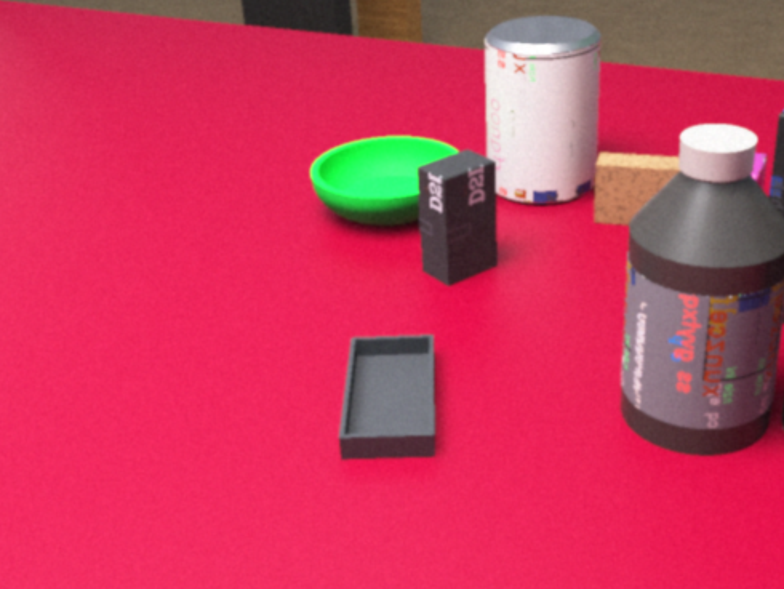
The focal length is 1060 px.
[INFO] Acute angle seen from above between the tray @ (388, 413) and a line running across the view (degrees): 88
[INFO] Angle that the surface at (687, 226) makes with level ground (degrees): 52
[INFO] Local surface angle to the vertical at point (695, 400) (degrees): 0
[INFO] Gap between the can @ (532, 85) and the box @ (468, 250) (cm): 7
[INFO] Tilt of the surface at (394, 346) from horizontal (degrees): 86
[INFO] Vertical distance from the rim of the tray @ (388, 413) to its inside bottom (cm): 1
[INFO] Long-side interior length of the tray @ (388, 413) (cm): 8
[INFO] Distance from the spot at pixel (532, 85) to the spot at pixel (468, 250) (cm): 12
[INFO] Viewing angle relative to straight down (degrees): 60
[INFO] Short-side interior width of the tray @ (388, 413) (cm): 4
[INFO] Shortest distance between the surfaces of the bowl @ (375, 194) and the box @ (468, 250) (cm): 4
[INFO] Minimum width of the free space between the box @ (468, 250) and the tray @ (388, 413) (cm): 7
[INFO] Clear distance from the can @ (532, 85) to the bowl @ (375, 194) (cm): 2
